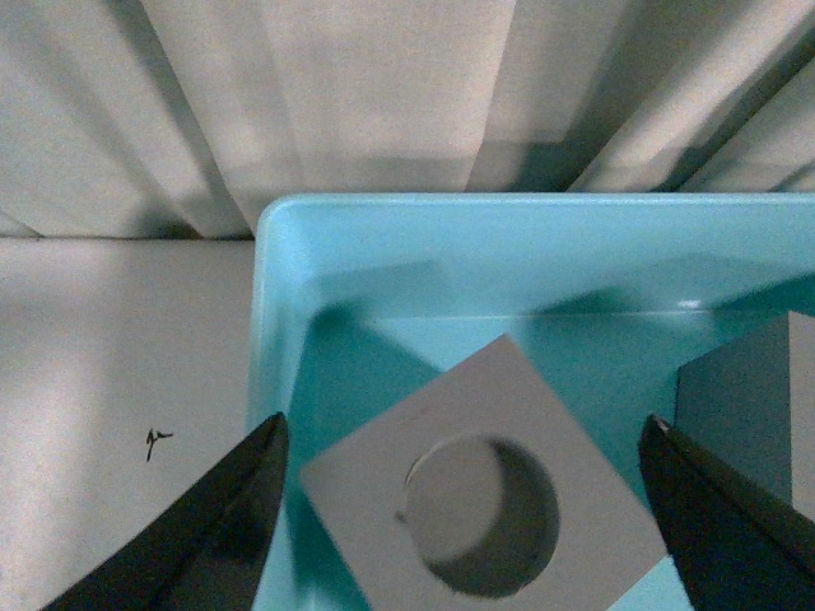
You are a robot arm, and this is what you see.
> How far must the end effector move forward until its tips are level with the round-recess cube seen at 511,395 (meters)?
0.066
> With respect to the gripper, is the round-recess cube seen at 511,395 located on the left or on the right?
right
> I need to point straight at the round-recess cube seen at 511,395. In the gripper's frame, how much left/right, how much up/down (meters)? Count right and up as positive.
[0.029, -0.047]
